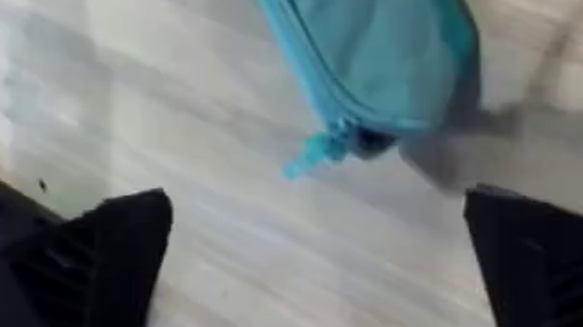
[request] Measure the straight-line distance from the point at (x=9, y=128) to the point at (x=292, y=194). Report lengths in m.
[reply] 0.263
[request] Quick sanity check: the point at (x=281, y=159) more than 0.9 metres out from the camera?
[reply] No
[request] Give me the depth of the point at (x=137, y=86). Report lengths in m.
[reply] 0.445
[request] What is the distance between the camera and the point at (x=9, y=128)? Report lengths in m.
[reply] 0.529
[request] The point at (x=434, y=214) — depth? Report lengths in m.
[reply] 0.357
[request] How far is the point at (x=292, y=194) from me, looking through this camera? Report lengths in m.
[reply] 0.403
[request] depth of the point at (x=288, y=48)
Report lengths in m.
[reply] 0.280
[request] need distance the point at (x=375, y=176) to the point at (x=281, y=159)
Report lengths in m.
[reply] 0.063
